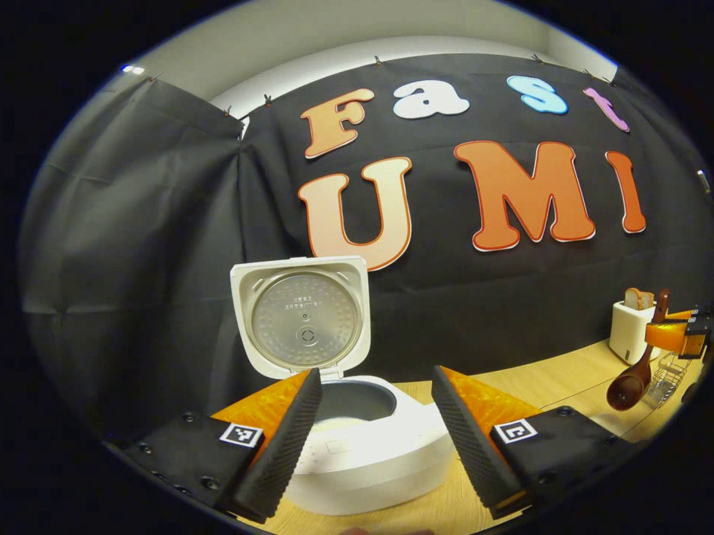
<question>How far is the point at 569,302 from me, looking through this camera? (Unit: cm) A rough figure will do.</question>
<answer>41 centimeters</answer>
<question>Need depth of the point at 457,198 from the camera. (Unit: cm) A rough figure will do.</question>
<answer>49 centimeters</answer>
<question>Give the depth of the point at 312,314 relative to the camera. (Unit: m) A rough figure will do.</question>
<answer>0.41 meters</answer>
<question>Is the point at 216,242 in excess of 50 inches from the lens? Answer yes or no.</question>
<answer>No</answer>
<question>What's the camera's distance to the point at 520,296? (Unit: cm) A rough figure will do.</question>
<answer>46 centimeters</answer>
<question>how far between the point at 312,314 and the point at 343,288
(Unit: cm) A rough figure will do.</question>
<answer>8 centimeters</answer>
